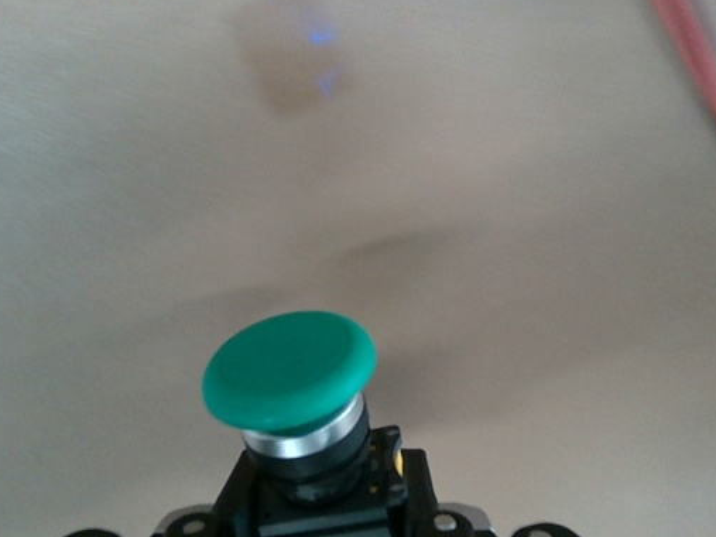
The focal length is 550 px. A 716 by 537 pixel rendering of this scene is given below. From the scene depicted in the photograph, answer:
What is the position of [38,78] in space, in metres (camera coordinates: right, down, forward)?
(-0.084, -0.050, 0.145)

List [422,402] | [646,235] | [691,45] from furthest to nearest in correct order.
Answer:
[422,402], [646,235], [691,45]

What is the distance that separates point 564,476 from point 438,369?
0.251ft

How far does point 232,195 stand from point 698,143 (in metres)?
0.139

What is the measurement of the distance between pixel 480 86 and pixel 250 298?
0.309 feet

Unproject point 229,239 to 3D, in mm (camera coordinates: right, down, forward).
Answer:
(-39, -9, 167)

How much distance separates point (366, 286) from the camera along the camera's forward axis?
175 millimetres

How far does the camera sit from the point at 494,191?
16.4cm

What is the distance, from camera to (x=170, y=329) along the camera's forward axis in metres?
0.179

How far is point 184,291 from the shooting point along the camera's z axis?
0.174m

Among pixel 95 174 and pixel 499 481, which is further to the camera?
pixel 499 481

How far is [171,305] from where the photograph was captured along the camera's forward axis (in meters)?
0.175

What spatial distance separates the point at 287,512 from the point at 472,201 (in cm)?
10.0

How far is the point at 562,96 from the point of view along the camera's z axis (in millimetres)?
153

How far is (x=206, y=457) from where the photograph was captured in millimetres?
203

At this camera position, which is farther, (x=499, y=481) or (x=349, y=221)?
(x=499, y=481)

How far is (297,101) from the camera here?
150 mm

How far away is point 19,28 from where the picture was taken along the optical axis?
14.0cm

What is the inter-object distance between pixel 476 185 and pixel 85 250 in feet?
0.392

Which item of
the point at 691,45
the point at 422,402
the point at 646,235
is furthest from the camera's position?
the point at 422,402

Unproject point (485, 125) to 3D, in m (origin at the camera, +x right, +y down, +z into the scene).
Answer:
(0.036, -0.041, 0.155)

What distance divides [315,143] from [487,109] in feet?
0.162
